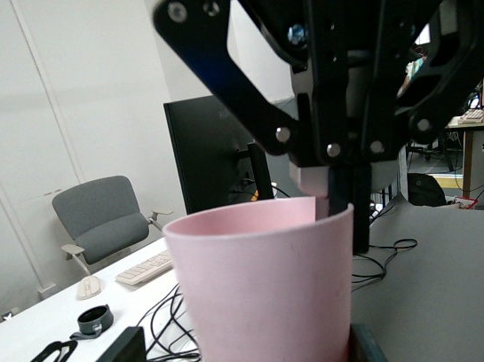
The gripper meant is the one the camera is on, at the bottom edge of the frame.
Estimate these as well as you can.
What's the straight-line gap from fingertip to the cup seen at (266, 302), in centimeters?
That's about 6.4 centimetres.

